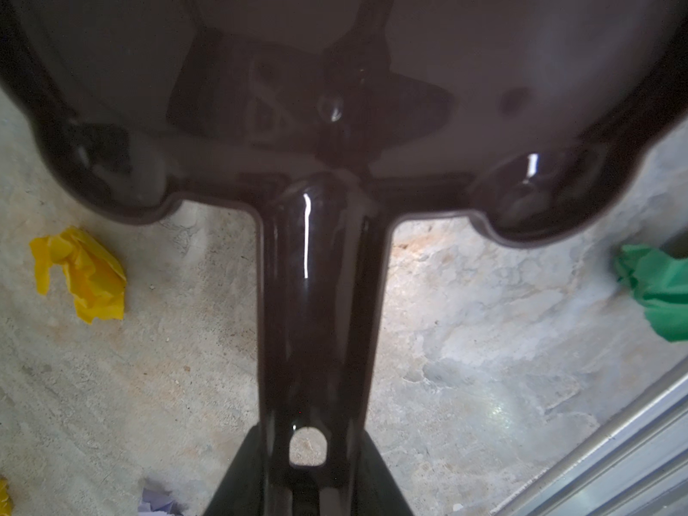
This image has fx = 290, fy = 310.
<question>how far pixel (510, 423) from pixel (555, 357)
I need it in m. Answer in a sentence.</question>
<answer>From pixel (510, 423) to pixel (555, 357) it is 0.044 m.</answer>
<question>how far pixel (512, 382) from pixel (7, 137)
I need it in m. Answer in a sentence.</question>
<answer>From pixel (512, 382) to pixel (7, 137) it is 0.239 m.</answer>
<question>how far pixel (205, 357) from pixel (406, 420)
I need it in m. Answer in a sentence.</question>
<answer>From pixel (205, 357) to pixel (406, 420) it is 0.113 m.</answer>
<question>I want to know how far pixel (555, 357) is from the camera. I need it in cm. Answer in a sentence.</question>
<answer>Looking through the camera, pixel (555, 357) is about 14.7 cm away.</answer>
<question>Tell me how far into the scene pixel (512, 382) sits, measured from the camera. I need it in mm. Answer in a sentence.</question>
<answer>Seen from the camera, pixel (512, 382) lies at a depth of 152 mm.</answer>
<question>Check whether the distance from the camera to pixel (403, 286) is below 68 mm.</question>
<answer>No</answer>
